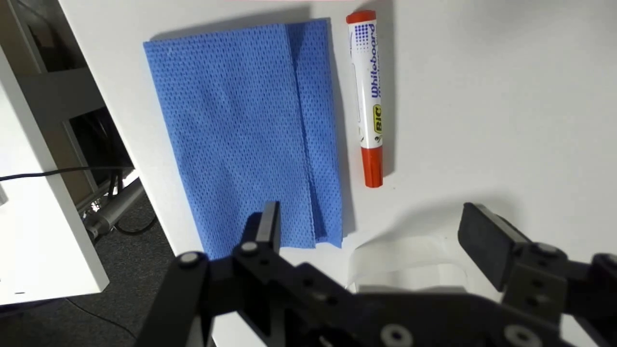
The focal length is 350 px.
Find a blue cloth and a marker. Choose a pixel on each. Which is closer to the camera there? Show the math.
Blue cloth: at (243, 82), depth ~ 26.6 cm
Marker: at (360, 20), depth ~ 24.0 cm
Depths: 24.0 < 26.6
Closer to the camera: marker
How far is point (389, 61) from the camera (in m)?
0.271
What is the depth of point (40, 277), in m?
0.553
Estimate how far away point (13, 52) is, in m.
0.710
